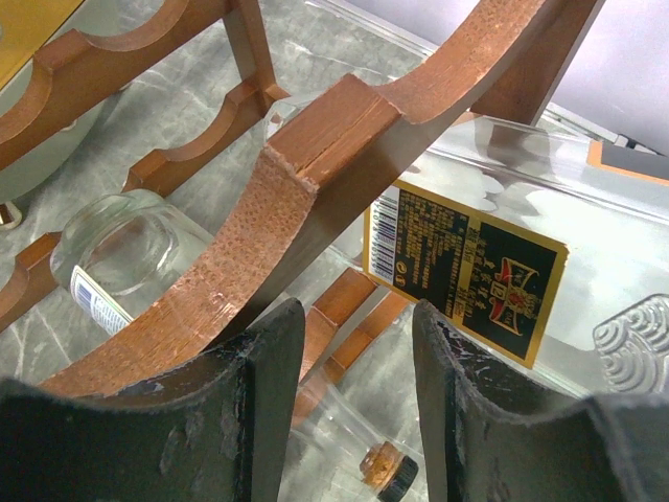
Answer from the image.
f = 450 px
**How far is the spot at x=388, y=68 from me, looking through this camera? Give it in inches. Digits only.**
17.0

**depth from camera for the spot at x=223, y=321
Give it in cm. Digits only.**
10.4

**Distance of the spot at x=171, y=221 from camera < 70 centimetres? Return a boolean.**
True

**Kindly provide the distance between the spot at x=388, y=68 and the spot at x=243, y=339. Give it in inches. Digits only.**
15.3

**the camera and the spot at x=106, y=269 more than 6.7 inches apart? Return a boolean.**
True

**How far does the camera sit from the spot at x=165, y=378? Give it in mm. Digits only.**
85

